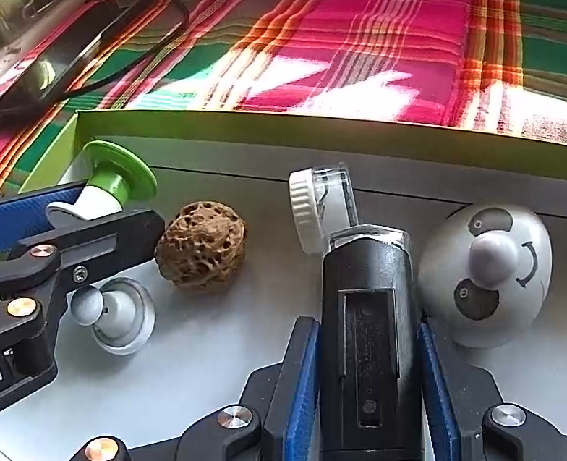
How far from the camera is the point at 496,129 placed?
16.4 centimetres

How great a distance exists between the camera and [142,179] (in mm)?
154

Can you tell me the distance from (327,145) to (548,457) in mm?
115

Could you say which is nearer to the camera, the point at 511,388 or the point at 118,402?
the point at 511,388

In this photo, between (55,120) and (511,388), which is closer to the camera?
(511,388)

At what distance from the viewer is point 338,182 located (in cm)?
13.1

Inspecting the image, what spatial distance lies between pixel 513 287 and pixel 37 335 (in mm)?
116

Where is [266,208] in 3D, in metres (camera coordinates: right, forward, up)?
(-0.006, 0.166, 0.008)

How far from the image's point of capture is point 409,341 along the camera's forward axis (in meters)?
0.106

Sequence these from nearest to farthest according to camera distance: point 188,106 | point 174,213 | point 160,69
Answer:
1. point 174,213
2. point 188,106
3. point 160,69

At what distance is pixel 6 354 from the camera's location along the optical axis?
0.080 m

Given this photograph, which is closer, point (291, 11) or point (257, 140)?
point (257, 140)

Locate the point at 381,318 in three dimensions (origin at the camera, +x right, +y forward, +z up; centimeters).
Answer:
(2.4, 10.9, -2.2)

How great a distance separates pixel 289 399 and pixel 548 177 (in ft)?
0.334

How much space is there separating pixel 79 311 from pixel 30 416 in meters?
0.063

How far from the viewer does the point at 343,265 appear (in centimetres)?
12.0

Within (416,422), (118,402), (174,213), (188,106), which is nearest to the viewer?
(416,422)

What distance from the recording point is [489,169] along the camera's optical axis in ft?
0.417

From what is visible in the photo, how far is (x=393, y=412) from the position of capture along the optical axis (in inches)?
3.81

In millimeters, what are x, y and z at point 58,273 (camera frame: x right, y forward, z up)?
(-61, 108, -12)

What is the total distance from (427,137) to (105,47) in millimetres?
274

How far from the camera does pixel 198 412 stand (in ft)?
0.428
